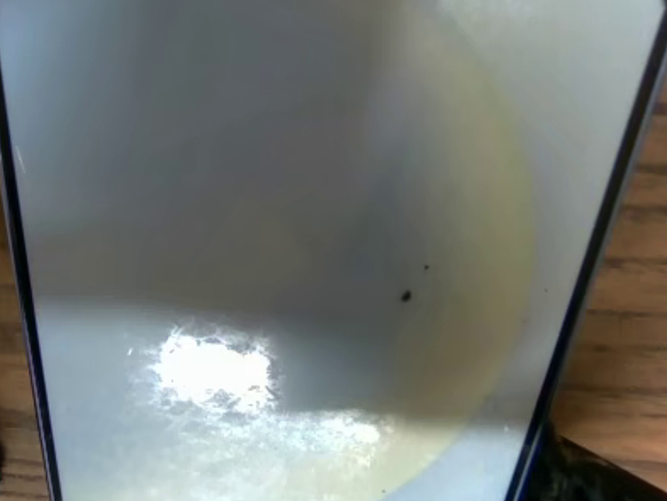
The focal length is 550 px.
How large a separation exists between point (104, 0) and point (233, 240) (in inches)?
1.28

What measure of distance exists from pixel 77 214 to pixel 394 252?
0.141 ft

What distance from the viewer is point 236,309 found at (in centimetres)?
7.7

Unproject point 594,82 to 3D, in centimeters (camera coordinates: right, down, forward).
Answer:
(3.0, -2.0, 7.0)

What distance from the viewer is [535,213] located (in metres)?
0.076

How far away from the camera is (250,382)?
0.269 feet

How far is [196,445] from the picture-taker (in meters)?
0.086

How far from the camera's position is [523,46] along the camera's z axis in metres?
0.067

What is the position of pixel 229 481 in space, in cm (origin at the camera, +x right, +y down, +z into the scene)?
(-1.7, 3.8, 8.9)

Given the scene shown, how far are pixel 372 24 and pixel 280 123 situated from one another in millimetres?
15

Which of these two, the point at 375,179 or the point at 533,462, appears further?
the point at 533,462

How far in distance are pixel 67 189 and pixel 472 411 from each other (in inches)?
2.67

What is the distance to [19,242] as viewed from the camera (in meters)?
0.071

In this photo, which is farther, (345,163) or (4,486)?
(4,486)

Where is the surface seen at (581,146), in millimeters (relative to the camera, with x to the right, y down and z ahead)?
(30, -13, 73)

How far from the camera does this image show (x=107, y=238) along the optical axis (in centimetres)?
7.2

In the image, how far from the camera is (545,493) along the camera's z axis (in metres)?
0.094

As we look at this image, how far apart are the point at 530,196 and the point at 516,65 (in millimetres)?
17

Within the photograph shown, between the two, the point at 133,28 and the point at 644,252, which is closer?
the point at 133,28

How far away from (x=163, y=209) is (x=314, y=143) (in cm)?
2.1

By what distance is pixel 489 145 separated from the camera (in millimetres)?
71
